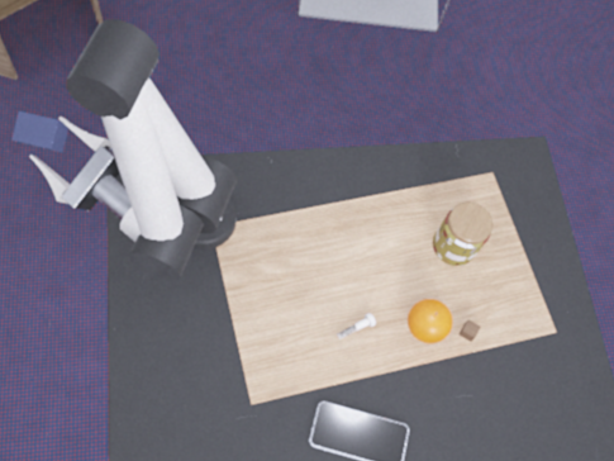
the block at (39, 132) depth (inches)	47.6
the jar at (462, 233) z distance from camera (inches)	48.7
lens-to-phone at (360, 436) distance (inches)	46.7
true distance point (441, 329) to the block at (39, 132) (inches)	29.4
